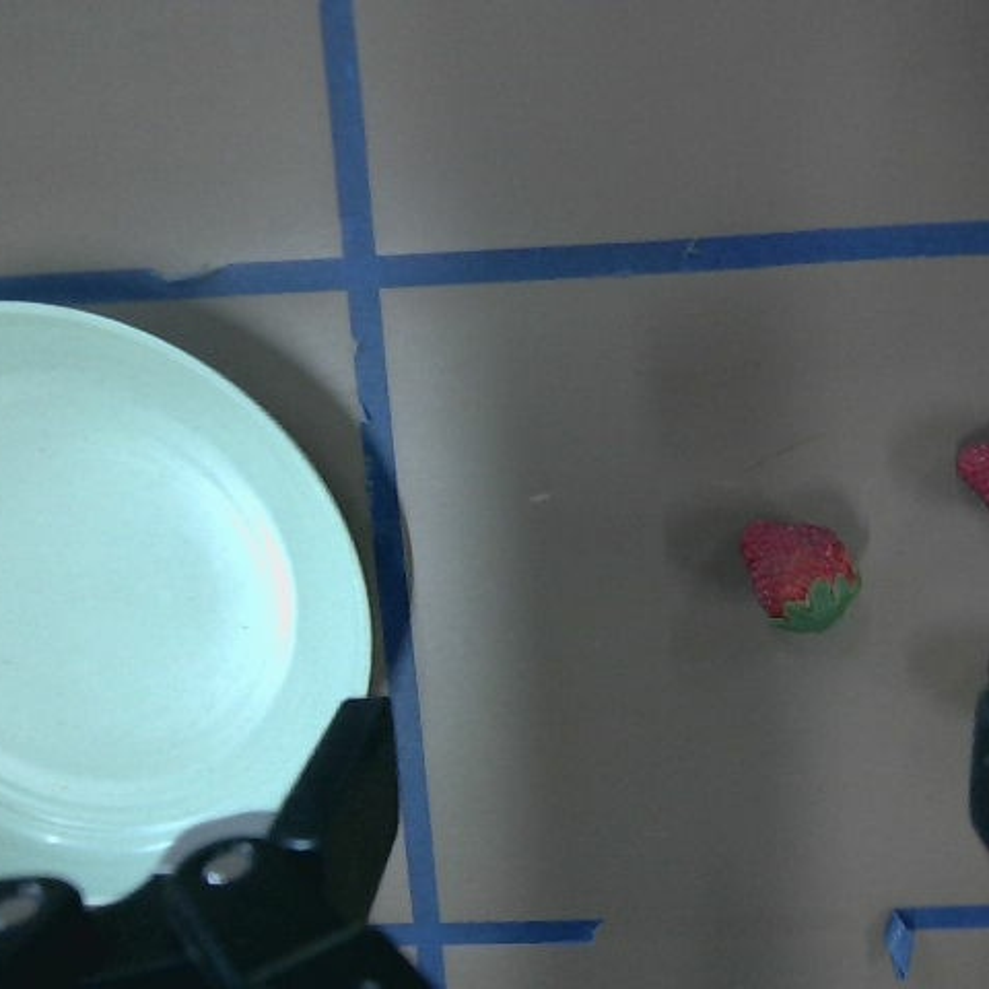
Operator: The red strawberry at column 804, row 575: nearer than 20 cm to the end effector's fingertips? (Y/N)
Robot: Y
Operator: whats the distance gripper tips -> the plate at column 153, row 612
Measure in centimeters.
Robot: It measures 22.1 cm.
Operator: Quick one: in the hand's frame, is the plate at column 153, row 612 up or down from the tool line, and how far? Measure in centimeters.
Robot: Move the gripper 3.2 cm down.
